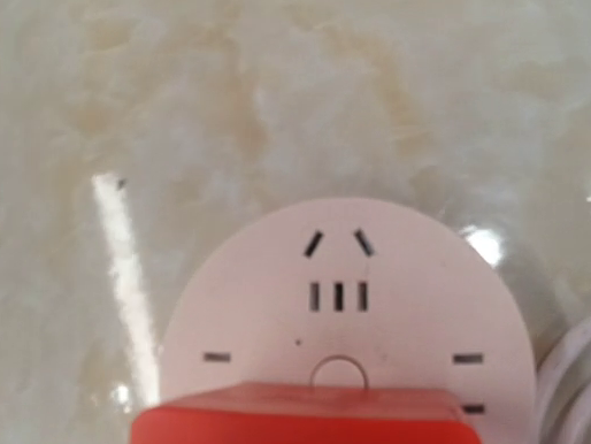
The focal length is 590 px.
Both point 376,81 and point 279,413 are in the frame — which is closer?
point 279,413

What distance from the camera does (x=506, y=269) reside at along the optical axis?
17.4cm

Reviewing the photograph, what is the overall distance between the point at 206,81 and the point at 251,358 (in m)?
0.106

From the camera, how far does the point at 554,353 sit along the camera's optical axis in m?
0.163

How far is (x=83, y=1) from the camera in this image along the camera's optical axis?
9.04 inches

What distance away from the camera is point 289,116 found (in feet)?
0.653

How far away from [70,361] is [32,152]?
0.083 metres

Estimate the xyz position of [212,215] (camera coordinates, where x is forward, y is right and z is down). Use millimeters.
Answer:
(197, -28, -2)

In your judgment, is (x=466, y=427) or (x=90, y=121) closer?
(x=466, y=427)

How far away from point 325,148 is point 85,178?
89 mm

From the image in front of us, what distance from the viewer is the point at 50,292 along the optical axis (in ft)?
0.663

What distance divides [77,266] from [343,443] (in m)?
0.145

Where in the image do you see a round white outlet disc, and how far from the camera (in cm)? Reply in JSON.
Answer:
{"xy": [344, 306], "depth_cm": 14.9}

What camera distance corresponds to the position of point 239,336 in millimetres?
153

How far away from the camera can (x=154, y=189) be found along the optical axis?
0.203 meters

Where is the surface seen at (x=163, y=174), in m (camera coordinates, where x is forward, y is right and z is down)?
(0.203, -0.046, -0.017)

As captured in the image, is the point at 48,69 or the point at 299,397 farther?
the point at 48,69

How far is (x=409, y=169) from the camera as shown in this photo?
18.7cm
